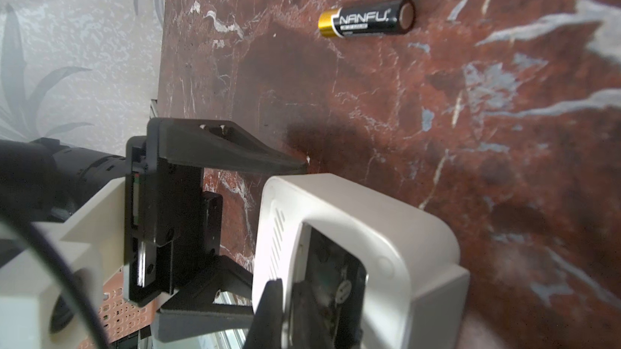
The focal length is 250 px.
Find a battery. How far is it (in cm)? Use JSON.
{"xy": [387, 17], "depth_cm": 10.7}
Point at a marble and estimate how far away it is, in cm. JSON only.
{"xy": [487, 116], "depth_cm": 9.1}
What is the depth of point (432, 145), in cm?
10.5
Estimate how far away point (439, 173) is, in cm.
10.4
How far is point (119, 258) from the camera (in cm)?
14.7
